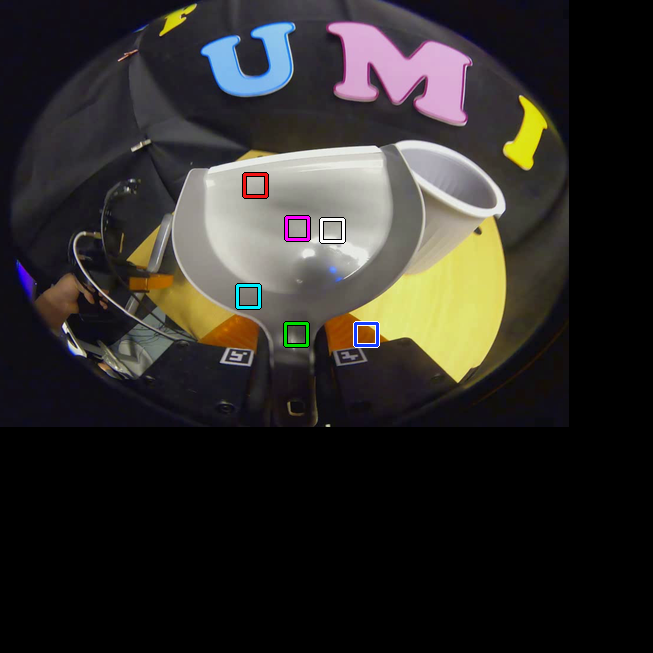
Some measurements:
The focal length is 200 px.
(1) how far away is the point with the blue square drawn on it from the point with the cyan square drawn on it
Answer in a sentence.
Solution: Going straight from the point with the cyan square drawn on it to the point with the blue square drawn on it covers 0.091 m.
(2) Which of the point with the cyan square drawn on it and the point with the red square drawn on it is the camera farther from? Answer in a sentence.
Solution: Of the point with the cyan square drawn on it and the point with the red square drawn on it, the one sitting further away is the point with the red square drawn on it.
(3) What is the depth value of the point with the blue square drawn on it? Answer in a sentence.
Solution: The distance between the lens and the point with the blue square drawn on it is 0.079 m.
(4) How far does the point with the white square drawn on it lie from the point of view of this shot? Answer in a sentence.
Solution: The camera's distance to the point with the white square drawn on it comes out to 0.160 m.
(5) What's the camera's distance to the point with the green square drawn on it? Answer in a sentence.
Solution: The point with the green square drawn on it has a depth from the camera of 0.090 m.
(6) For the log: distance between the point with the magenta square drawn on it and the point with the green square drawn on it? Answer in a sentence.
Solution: The segment joining the point with the magenta square drawn on it and the point with the green square drawn on it has a length of 0.100 m.
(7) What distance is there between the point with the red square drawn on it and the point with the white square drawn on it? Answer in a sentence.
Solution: A string stretched from the point with the red square drawn on it to the point with the white square drawn on it would measure 0.082 m.
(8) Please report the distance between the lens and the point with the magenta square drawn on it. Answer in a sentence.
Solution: The point with the magenta square drawn on it sits 0.166 m from the camera.
